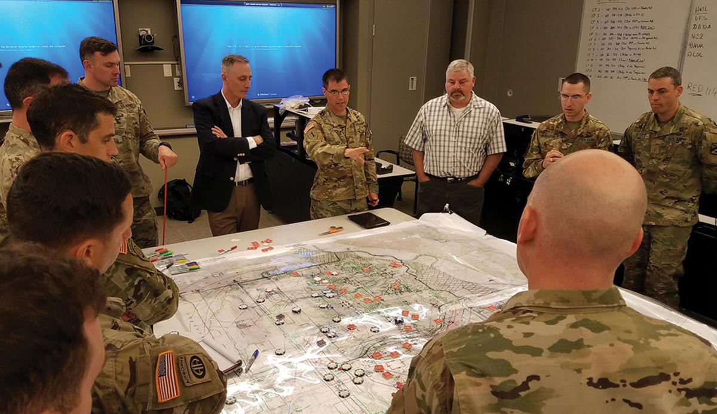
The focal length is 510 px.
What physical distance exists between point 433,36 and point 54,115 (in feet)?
16.1

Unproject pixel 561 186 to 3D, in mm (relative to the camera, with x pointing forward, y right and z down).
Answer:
(970, 387, -40)

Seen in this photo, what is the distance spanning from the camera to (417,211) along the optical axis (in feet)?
11.6

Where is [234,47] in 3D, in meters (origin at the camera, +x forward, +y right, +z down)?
(4.97, -1.21, -1.56)

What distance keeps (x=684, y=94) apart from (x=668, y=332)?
3841mm

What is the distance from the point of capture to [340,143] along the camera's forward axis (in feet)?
9.99

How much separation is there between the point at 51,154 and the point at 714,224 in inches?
130

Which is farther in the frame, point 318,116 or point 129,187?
point 318,116

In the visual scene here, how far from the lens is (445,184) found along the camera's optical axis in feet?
10.9

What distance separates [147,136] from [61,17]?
216cm

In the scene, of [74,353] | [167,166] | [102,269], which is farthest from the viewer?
[167,166]

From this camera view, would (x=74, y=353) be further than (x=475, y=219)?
No

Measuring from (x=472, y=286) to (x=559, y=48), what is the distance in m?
3.85

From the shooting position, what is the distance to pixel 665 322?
94 centimetres

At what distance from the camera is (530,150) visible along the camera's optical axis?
3281 mm

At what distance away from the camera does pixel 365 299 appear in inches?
74.2

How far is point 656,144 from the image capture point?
2.94 meters

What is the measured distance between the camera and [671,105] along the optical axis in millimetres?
2844

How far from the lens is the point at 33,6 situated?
4.10 metres

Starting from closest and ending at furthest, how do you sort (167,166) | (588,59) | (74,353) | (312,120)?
(74,353) → (167,166) → (312,120) → (588,59)

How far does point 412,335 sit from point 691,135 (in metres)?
2.18

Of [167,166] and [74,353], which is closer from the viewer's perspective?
[74,353]

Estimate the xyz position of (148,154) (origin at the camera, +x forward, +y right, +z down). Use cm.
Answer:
(286, -118, -30)
